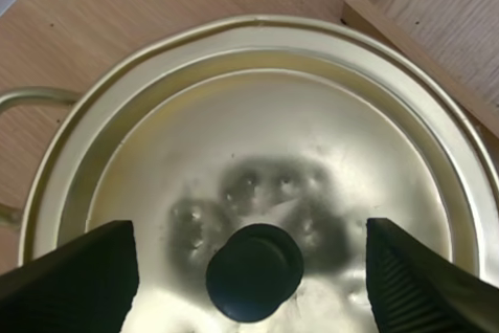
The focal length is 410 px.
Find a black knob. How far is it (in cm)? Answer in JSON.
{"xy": [255, 272], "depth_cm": 11.2}
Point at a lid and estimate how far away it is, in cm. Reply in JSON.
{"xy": [292, 125], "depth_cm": 14.5}
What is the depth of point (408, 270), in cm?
8.3
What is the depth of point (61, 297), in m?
0.079
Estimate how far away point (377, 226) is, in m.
0.108
